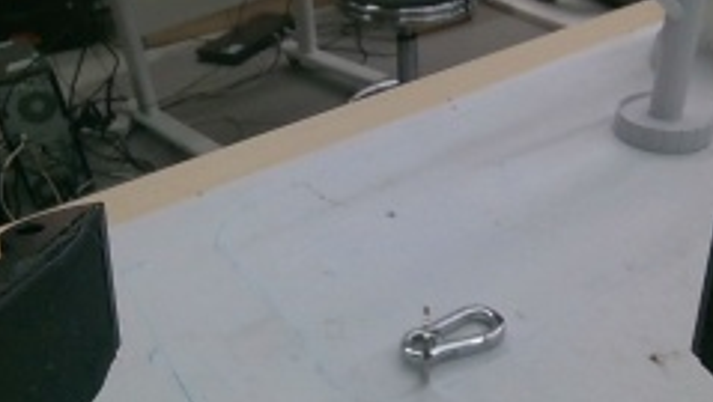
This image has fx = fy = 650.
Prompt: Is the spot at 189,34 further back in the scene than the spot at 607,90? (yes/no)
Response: Yes

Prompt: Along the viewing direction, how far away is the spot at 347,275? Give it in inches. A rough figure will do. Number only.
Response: 13

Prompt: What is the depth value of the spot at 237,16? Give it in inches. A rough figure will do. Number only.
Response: 83

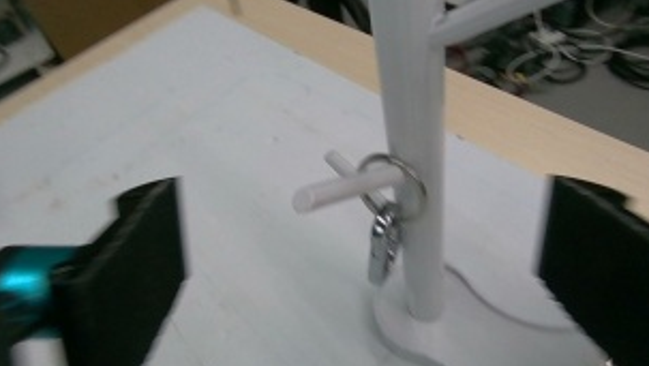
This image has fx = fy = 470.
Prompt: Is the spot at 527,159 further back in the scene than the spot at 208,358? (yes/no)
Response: Yes

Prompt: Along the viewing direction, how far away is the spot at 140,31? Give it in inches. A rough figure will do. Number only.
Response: 24

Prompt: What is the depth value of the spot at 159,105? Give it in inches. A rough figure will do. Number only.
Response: 18

